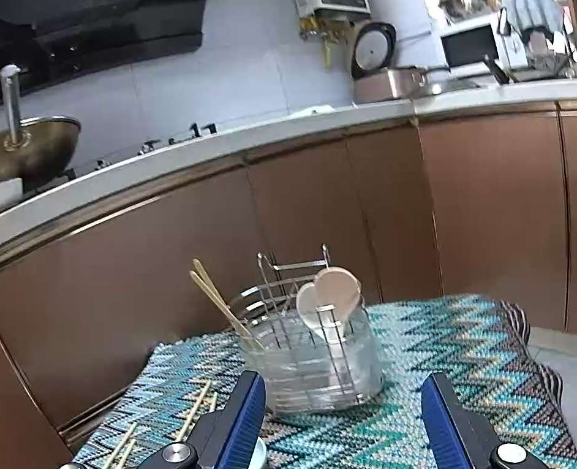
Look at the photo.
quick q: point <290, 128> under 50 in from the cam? yes
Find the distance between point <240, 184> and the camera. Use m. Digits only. 0.76
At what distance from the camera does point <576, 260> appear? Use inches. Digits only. 31
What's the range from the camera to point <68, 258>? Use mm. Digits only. 570
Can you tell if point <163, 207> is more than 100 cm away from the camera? no
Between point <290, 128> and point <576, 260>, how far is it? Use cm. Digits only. 81
